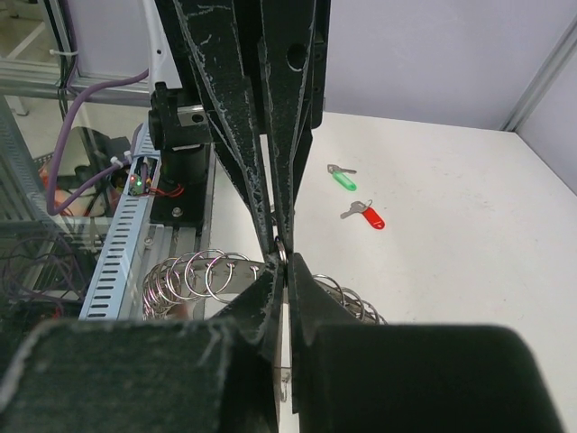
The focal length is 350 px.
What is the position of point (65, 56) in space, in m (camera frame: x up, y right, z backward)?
(0.307, -0.424, -0.656)

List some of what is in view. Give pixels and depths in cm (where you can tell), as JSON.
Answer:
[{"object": "red-headed key", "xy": [370, 218], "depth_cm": 53.8}, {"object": "keyring", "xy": [204, 273]}, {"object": "green-headed key", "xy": [342, 179], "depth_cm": 59.3}]

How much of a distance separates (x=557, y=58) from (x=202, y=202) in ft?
2.69

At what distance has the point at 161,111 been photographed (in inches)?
16.13

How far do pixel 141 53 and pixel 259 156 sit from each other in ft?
2.28

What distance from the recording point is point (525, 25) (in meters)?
0.72

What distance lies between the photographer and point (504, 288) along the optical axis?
48.7cm

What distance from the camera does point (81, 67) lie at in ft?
2.29

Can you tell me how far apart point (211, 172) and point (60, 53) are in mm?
401

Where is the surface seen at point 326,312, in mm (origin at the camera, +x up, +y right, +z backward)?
(-23, 9, -85)

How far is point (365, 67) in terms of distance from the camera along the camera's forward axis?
0.75 metres

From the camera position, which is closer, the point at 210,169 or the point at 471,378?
the point at 471,378

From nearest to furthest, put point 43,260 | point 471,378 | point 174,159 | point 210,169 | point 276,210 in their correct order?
point 471,378 < point 276,210 < point 174,159 < point 210,169 < point 43,260

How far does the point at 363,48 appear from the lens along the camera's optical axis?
2.374 feet

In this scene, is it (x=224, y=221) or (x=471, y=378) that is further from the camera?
(x=224, y=221)

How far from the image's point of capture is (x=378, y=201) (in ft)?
1.88

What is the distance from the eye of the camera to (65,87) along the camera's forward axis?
0.66m

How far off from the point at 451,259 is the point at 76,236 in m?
0.92
